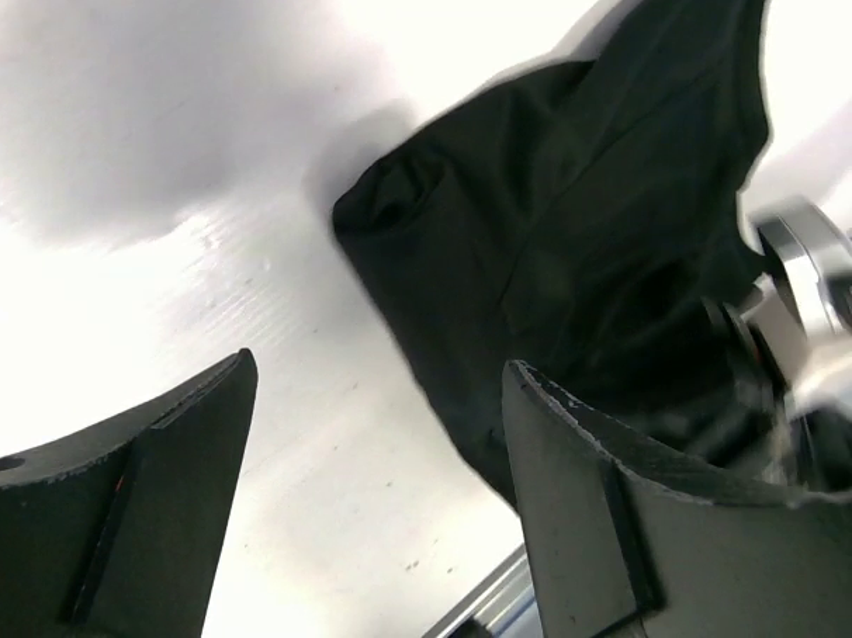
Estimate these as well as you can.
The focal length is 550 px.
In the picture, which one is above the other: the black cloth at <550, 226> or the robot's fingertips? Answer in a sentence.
In the picture, the black cloth at <550, 226> is above the robot's fingertips.
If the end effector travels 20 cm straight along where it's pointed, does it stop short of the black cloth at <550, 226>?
no
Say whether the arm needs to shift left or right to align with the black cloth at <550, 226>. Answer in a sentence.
I'm going with right.
